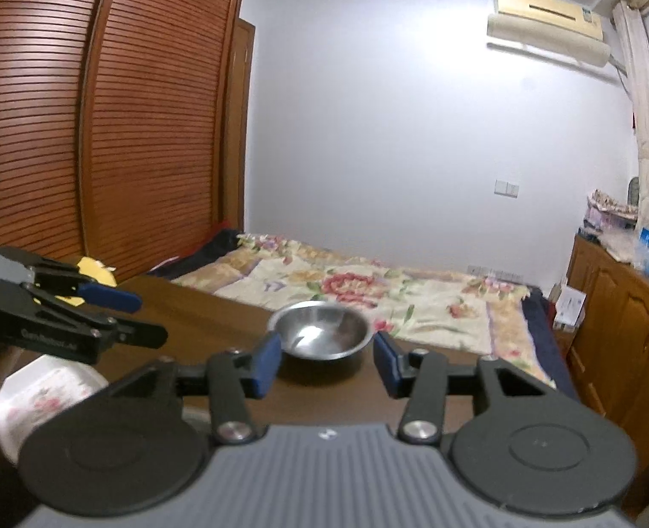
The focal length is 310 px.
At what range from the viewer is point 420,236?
2.02m

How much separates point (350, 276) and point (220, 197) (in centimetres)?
70.7

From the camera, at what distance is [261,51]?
202.5 cm

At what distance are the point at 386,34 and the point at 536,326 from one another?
1.95 metres

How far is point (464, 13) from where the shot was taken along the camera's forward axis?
4.744 feet

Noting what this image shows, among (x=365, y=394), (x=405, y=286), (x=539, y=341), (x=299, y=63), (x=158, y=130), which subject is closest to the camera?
(x=365, y=394)

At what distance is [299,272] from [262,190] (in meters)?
1.26

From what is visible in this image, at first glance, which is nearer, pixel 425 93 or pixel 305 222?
pixel 425 93

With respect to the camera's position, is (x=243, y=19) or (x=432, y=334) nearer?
(x=432, y=334)

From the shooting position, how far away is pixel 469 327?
95.8 centimetres

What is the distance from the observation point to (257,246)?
1443mm

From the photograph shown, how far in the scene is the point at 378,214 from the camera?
6.850ft

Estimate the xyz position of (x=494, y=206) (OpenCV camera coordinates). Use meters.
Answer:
(1.087, -0.365, 1.791)

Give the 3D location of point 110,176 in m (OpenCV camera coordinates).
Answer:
(-0.703, -0.285, 0.832)

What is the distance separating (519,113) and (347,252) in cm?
154.2

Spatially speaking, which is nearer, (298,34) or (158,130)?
(158,130)

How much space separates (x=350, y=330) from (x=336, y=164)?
1.86m

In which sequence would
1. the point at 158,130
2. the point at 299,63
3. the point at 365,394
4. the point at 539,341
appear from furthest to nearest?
the point at 299,63 → the point at 158,130 → the point at 539,341 → the point at 365,394

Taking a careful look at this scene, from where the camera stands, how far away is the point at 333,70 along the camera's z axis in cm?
189.5

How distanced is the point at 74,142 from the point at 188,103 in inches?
20.74

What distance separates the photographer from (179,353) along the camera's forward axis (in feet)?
1.18

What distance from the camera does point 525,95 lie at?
149.5 centimetres

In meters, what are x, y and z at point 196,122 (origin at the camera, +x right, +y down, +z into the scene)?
(-0.540, -0.594, 1.161)
